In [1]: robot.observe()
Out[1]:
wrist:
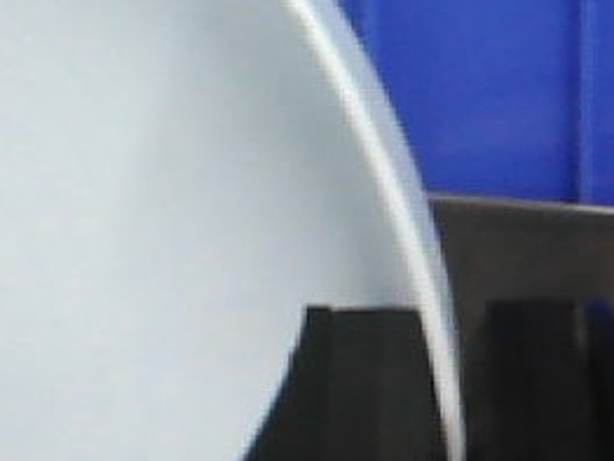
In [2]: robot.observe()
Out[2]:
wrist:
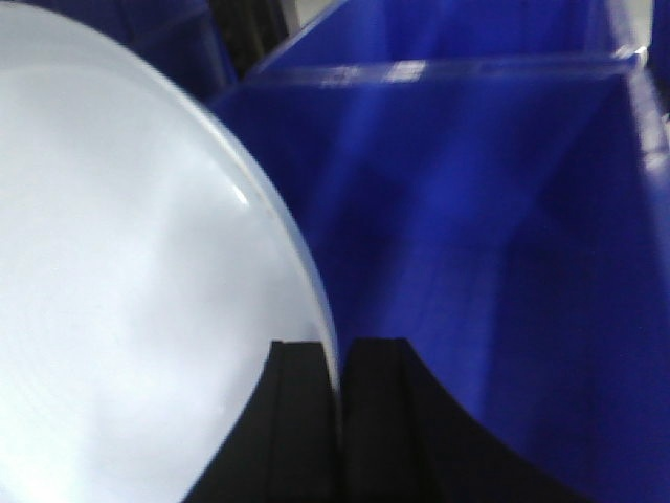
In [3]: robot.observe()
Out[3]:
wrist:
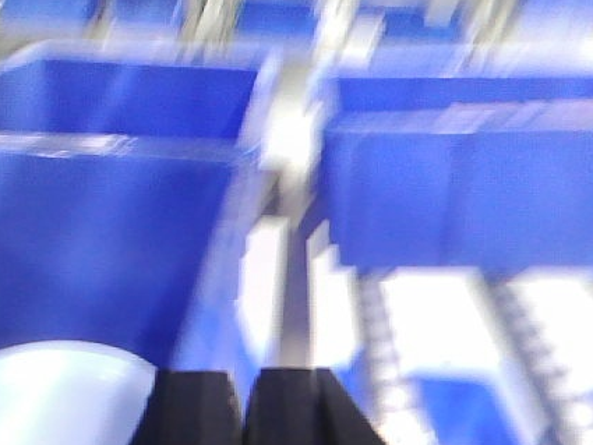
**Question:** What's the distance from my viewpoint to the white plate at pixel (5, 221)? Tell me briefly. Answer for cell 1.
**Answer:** Somewhere near 15 cm.

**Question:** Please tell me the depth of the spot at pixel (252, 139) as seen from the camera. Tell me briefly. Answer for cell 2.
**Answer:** Estimated at 50 cm.

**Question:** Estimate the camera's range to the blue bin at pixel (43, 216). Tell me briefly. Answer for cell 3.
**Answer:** 56 cm, roughly.

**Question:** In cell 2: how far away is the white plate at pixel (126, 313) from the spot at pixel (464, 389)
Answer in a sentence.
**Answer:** The distance is about 28 cm.

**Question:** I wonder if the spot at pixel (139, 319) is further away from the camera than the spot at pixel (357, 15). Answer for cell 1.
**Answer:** no

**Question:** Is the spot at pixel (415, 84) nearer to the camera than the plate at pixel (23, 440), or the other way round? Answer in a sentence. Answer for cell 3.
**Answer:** The closer one is the plate at pixel (23, 440).

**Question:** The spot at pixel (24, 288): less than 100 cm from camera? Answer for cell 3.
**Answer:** yes

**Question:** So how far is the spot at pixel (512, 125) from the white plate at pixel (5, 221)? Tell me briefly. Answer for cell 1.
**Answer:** 20 cm

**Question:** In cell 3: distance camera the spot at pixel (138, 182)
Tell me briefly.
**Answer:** Depth: 55 cm.

